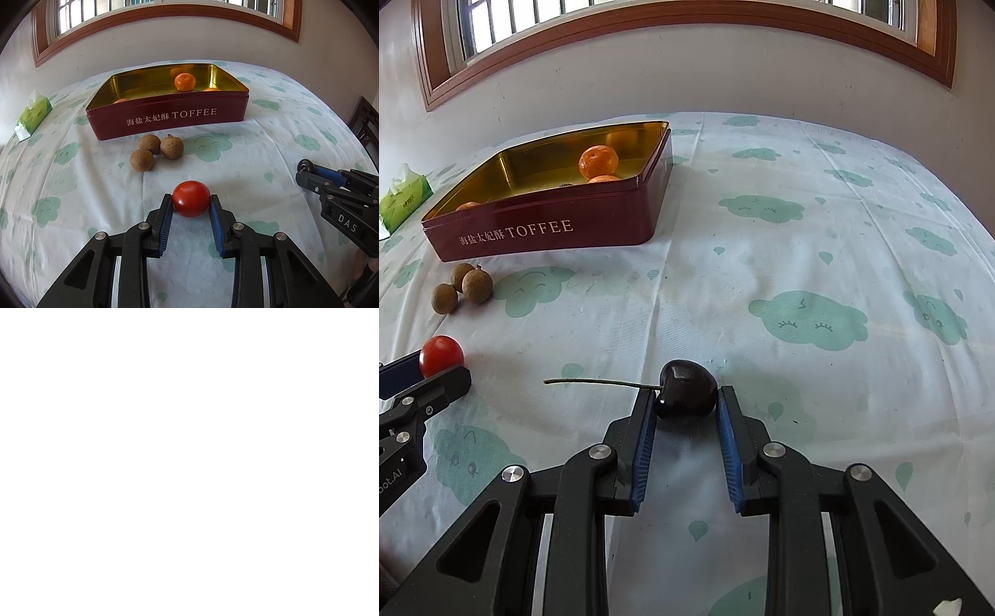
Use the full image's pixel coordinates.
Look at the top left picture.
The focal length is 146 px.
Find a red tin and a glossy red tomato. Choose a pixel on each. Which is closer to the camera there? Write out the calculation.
Red tin: at (165, 116), depth ≈ 18.2 cm
Glossy red tomato: at (191, 198), depth ≈ 10.3 cm
Depths: 10.3 < 18.2
Closer to the camera: glossy red tomato
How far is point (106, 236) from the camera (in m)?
0.063
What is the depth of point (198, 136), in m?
0.186
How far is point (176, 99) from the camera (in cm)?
16.6
